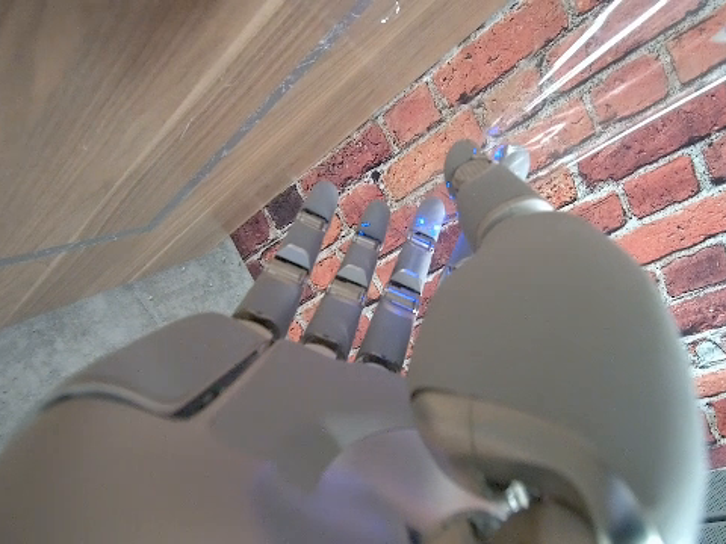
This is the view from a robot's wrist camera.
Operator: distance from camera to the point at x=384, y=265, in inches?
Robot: 25.7 in.
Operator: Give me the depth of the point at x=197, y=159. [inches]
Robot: Approximately 14.6 in.
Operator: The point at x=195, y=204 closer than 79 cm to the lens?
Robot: Yes
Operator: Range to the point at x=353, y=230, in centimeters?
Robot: I'd estimate 65.2 cm.
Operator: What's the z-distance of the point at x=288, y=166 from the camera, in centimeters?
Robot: About 56.3 cm from the camera.
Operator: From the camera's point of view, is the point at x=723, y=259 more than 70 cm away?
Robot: No
